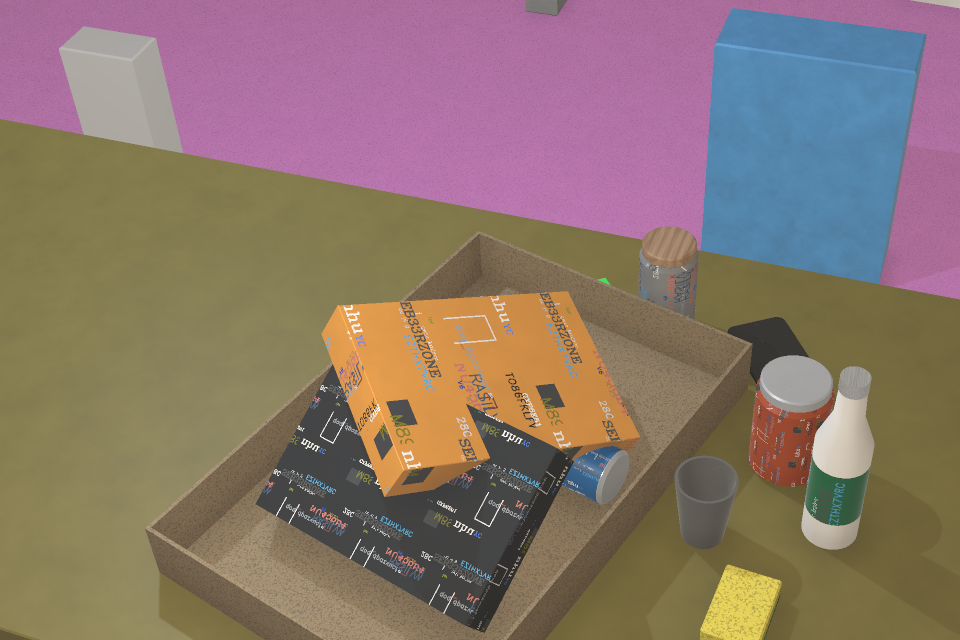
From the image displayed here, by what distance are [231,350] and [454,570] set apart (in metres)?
0.521

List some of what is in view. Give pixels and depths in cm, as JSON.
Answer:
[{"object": "box", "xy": [423, 531], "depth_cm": 144.6}]

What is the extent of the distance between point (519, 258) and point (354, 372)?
1.336 feet

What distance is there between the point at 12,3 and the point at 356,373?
3.241 meters

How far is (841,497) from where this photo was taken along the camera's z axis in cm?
144.6

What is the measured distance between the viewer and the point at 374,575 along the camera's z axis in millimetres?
1507

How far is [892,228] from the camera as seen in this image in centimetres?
321.9

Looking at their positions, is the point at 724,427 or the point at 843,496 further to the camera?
the point at 724,427

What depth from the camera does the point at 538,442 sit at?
4.701 ft

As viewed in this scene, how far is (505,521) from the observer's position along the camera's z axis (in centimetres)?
141.7

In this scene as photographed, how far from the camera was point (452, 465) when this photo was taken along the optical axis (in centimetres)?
142.4

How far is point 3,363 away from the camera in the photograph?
1.797 metres

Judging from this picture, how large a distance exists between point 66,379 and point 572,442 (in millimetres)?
678

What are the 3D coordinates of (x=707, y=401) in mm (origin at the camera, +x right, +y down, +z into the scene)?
(258, 92, 1582)

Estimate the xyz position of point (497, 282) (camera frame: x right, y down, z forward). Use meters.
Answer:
(0.023, -0.050, 1.858)

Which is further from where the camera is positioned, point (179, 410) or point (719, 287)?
point (719, 287)

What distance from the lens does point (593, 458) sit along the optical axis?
1530 millimetres

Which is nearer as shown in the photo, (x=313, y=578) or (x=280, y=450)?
(x=313, y=578)
